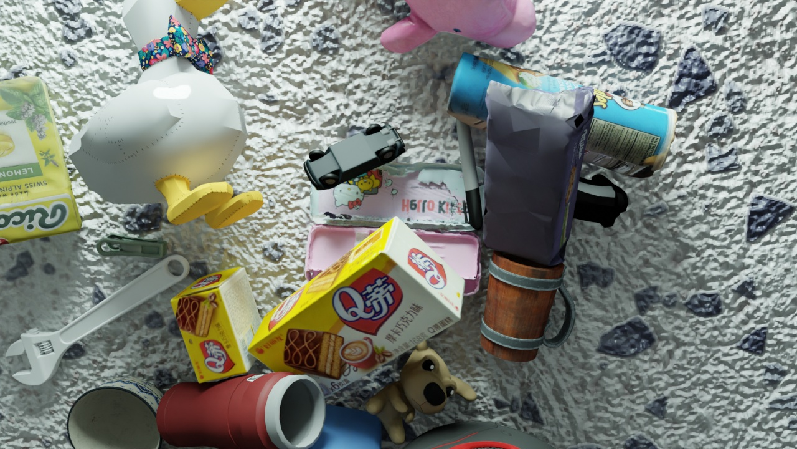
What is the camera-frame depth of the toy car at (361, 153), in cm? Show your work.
Edge pixels: (307, 176), (400, 136)
Real size across the view ≈ 11.2 cm
Apparent size = sqrt((400 - 307)^2 + (176 - 136)^2) = 101 px
Focal length ≈ 570 px
Depth = focal length * real size / apparent size = 570 * 11.2 / 101 = 63.2 cm
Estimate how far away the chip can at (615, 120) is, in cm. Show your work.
Edge pixels: (451, 86), (669, 148)
Real size across the view ≈ 24.1 cm
Apparent size = sqrt((669 - 451)^2 + (148 - 86)^2) = 227 px
Depth = focal length * real size / apparent size = 570 * 24.1 / 227 = 60.5 cm
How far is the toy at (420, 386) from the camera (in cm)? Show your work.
Edge pixels: (448, 369), (387, 433)
Real size across the view ≈ 10.3 cm
Apparent size = sqrt((448 - 387)^2 + (433 - 369)^2) = 88 px
Depth = focal length * real size / apparent size = 570 * 10.3 / 88 = 66.7 cm
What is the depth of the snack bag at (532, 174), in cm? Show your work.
Edge pixels: (540, 90), (530, 261)
Real size across the view ≈ 17.2 cm
Apparent size = sqrt((540 - 530)^2 + (261 - 90)^2) = 171 px
Depth = focal length * real size / apparent size = 570 * 17.2 / 171 = 57.3 cm
